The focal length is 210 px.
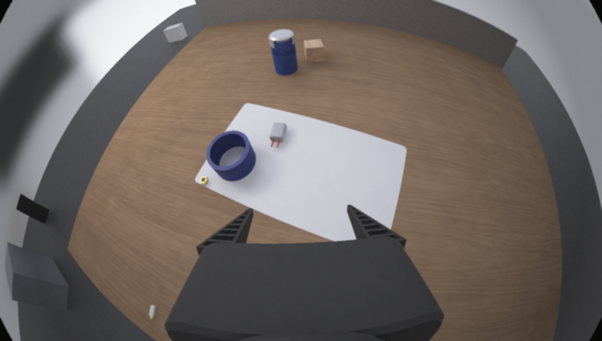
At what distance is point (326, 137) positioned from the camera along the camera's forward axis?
0.434 metres

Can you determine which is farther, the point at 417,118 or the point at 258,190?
the point at 417,118

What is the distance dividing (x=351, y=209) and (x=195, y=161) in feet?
1.285

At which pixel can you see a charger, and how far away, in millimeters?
[277,133], 424 millimeters

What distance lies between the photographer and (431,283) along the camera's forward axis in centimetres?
28.0

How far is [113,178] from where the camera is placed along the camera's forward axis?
43.8 cm

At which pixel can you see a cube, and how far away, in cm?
(314, 50), 53.2 cm

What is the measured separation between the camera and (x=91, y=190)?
0.428m

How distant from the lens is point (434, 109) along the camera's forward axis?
45.6 centimetres

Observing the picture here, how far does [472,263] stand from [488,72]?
2.613 feet

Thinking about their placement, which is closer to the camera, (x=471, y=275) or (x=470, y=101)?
(x=471, y=275)

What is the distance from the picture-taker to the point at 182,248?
0.343m

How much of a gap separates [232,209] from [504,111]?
87.6cm

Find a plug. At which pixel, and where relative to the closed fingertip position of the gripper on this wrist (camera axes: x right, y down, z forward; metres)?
(152,311), offset (-0.297, 0.248, 0.095)

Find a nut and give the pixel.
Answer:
(202, 180)

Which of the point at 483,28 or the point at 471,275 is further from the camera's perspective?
the point at 483,28

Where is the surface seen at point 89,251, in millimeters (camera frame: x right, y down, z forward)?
(-599, 230, 335)

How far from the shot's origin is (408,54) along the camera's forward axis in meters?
0.582

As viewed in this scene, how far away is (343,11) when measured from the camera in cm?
67.3

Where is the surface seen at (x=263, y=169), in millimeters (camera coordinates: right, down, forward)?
(-76, -2, 410)

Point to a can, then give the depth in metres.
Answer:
(283, 52), 0.470 metres

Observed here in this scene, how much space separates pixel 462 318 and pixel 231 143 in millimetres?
594
